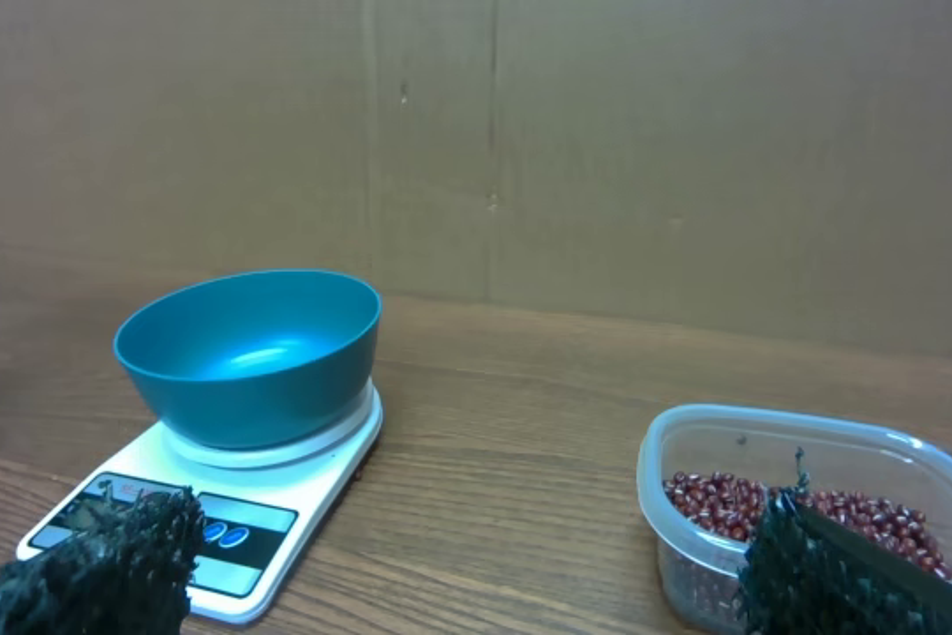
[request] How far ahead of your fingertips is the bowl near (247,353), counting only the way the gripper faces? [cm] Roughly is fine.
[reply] roughly 32 cm
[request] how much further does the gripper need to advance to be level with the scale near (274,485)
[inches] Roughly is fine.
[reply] roughly 8 in
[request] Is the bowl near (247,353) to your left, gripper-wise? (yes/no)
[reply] yes
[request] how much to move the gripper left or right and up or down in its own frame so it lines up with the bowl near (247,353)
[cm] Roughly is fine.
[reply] left: 18 cm, down: 14 cm
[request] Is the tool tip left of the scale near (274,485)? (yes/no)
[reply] no
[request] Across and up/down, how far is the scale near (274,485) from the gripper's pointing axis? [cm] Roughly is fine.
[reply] left: 13 cm, down: 17 cm
